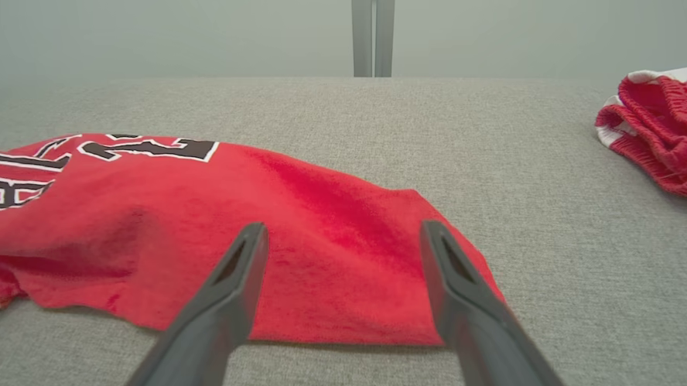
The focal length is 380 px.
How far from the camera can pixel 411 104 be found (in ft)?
1.231

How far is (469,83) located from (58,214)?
389 millimetres

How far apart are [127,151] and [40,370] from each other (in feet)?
0.412

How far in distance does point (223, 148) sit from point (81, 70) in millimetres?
806

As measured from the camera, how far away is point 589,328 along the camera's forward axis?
0.183m

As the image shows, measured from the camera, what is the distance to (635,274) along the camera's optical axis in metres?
0.205

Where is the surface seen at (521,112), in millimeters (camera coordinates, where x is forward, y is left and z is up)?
(353, -161, 73)

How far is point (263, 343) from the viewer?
18.1 cm

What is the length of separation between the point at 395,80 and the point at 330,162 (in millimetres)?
191

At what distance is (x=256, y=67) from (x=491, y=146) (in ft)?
1.988

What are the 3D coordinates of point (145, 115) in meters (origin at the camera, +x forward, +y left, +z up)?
(0.373, 0.198, 0.077)

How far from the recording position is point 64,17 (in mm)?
753

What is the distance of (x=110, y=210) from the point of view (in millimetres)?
183

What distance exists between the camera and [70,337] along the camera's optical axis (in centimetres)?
18.6

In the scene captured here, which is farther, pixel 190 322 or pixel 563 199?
pixel 563 199

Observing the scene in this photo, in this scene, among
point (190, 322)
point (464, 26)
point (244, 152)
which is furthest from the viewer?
point (464, 26)

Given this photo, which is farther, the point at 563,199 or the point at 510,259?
the point at 563,199

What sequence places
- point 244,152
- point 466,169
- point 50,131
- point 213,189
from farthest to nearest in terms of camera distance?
1. point 50,131
2. point 466,169
3. point 244,152
4. point 213,189

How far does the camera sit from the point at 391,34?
2.390 feet

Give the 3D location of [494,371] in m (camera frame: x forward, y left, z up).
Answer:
(0.067, -0.027, -0.032)

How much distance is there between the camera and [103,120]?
1.208 ft

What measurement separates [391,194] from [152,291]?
0.422ft

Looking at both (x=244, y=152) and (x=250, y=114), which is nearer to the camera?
(x=244, y=152)
